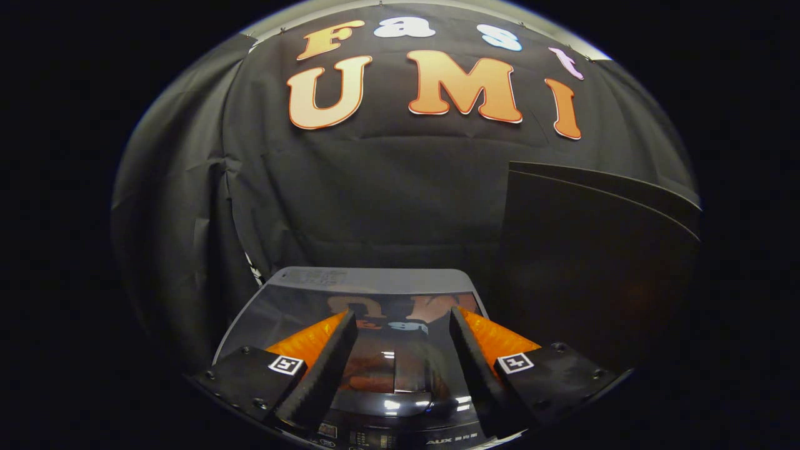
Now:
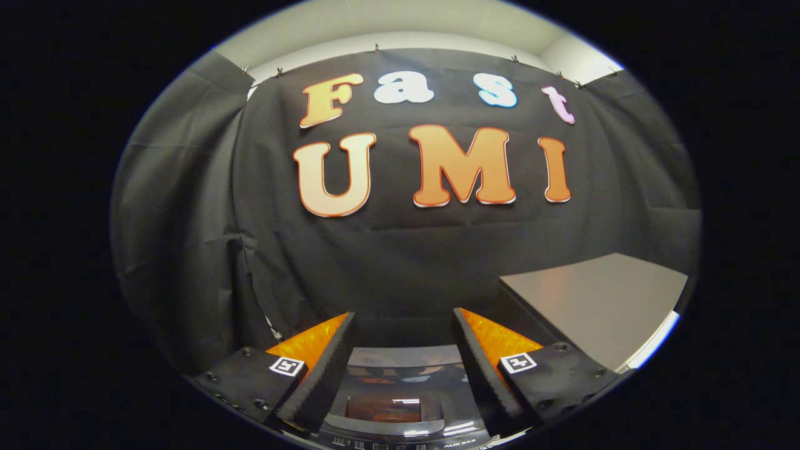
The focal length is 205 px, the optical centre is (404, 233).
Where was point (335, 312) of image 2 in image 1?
[315, 240]
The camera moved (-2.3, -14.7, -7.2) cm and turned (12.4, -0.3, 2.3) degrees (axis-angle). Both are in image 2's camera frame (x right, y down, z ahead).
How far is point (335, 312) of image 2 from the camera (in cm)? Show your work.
Match in image 1: (315, 240)
Lens distortion: too large to triangulate
Estimated depth ≈ 59.4 cm
